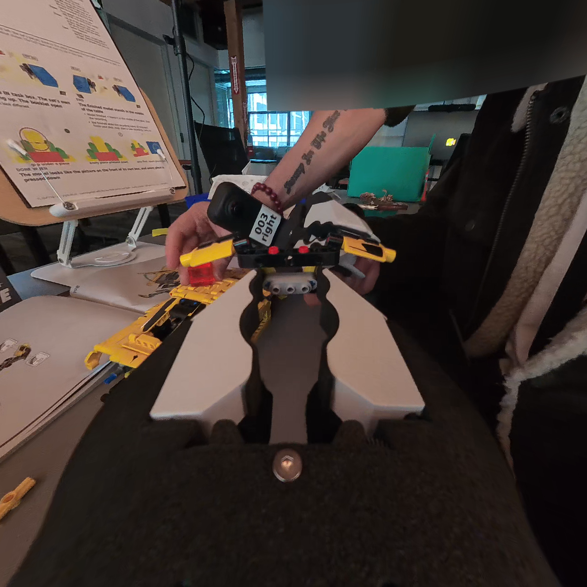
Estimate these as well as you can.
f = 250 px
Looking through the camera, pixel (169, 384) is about 7.0 cm away.
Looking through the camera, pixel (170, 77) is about 419.4 cm away.
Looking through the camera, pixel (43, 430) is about 20.6 cm away.
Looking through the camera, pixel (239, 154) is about 160.9 cm away.
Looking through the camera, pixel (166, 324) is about 26.1 cm away.
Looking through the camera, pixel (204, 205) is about 27.9 cm away.
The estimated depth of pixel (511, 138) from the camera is 25.4 cm.
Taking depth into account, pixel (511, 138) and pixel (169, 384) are 36.8 cm apart.
